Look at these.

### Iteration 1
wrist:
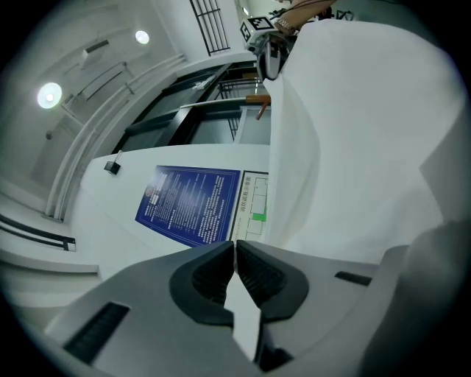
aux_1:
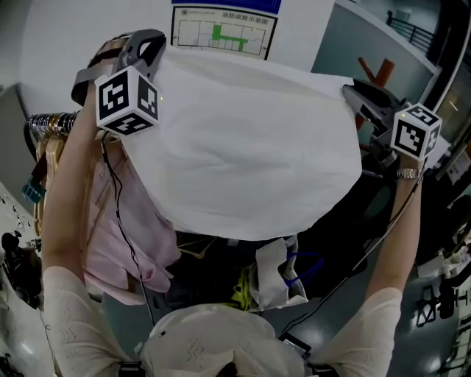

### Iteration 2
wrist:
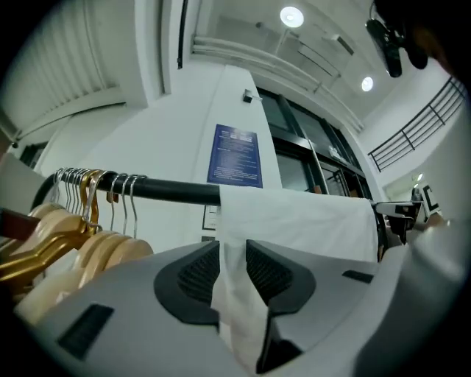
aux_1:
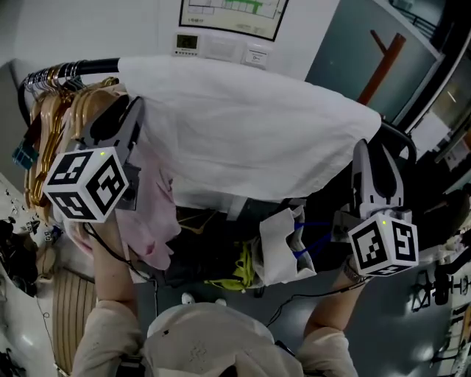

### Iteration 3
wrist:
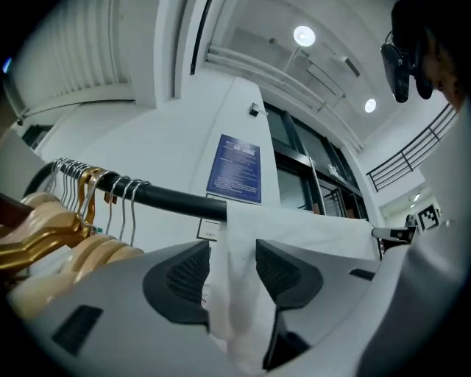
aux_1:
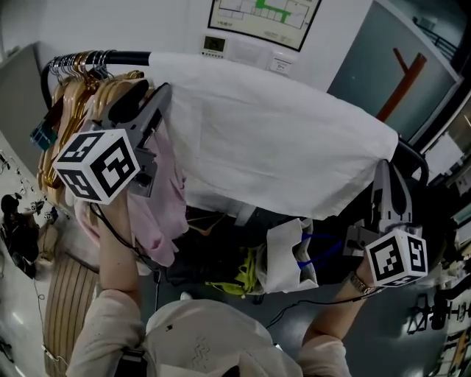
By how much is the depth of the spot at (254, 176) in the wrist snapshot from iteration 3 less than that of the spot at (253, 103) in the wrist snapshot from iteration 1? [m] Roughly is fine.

0.42

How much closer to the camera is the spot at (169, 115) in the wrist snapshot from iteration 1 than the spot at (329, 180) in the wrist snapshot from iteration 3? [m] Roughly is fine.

0.29

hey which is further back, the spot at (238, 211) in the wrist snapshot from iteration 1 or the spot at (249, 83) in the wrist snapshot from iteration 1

spot at (249, 83) in the wrist snapshot from iteration 1

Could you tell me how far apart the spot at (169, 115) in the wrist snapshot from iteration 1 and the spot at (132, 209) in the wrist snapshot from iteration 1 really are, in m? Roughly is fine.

1.54

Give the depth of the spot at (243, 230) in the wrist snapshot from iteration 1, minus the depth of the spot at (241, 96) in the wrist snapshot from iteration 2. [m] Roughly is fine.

-0.69

